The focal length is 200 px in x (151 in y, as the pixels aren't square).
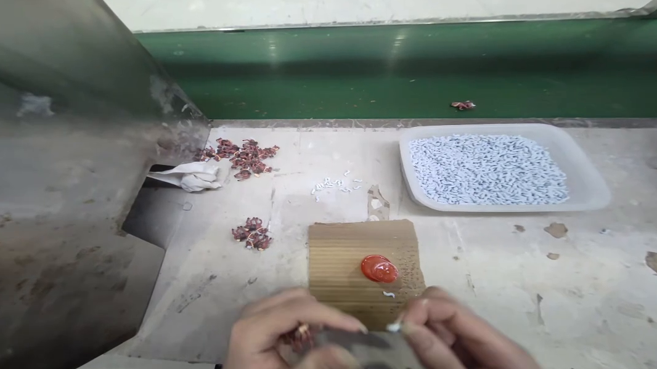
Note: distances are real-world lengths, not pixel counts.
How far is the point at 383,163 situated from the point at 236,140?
0.820ft

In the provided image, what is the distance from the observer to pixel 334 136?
337mm

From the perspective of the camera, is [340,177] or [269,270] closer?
[269,270]

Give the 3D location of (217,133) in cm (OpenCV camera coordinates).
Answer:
(-19.8, -12.3, 32.6)

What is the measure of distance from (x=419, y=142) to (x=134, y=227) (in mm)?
444

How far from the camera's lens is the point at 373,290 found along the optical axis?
24.1 cm

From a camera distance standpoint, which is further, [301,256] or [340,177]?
[340,177]

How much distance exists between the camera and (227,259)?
0.799ft

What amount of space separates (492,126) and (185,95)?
1.449ft

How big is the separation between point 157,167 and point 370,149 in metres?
0.306

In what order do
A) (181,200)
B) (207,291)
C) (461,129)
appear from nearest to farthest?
1. (207,291)
2. (181,200)
3. (461,129)

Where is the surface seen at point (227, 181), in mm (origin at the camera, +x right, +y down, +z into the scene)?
(-159, -6, 290)

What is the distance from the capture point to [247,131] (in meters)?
0.330

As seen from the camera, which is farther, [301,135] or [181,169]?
[301,135]

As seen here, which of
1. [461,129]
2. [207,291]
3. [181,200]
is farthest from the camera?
[461,129]

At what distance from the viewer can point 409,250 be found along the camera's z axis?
0.871 ft

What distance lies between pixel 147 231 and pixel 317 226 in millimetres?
245

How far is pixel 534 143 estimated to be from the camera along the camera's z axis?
1.025 feet

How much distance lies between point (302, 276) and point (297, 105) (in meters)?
1.623

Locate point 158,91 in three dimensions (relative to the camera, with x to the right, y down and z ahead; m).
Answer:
(-0.200, -0.147, 0.205)

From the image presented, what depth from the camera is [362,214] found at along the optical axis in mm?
283

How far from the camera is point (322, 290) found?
0.234 metres

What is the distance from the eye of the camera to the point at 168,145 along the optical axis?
22.9 centimetres
